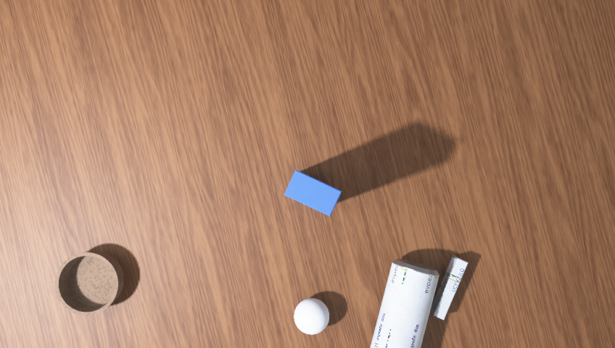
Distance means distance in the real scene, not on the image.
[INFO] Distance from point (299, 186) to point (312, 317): 19 centimetres
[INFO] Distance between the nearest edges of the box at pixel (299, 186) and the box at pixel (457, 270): 16 centimetres
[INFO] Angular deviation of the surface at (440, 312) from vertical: 89 deg
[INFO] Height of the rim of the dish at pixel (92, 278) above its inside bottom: 2 centimetres
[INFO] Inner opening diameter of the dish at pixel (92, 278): 6 centimetres
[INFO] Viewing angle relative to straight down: 1 deg
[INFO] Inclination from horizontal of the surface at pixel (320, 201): 0 deg
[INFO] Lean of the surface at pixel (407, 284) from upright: 69 deg
